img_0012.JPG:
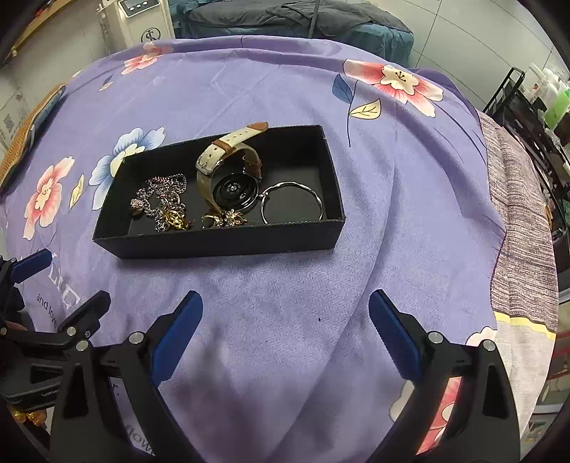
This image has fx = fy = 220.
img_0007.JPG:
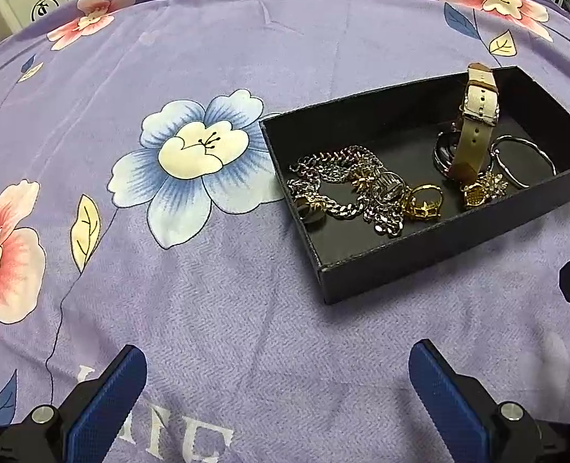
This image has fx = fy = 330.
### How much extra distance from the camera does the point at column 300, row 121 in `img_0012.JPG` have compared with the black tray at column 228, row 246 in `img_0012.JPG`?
8.0 centimetres

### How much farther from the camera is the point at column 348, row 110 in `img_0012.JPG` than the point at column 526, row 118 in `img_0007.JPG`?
4.6 centimetres

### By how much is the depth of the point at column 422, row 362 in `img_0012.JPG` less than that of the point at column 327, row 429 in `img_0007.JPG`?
6.7 centimetres

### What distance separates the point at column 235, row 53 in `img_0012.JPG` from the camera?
30.7 centimetres

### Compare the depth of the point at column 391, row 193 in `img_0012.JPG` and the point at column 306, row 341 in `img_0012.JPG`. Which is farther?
The point at column 391, row 193 in `img_0012.JPG`

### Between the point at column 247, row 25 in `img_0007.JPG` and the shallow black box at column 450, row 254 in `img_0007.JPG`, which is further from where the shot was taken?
The point at column 247, row 25 in `img_0007.JPG`

